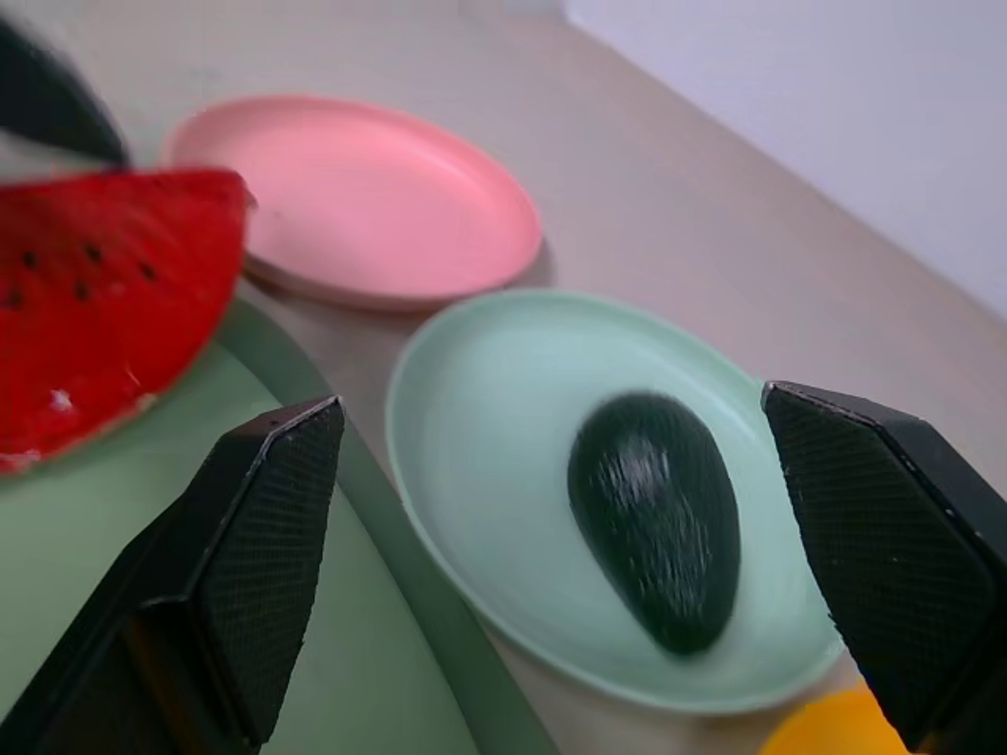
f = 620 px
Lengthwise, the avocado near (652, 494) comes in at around 9.0 cm.
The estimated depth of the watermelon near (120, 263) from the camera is 18.7 cm.
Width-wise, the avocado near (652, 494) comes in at 5.4 cm.
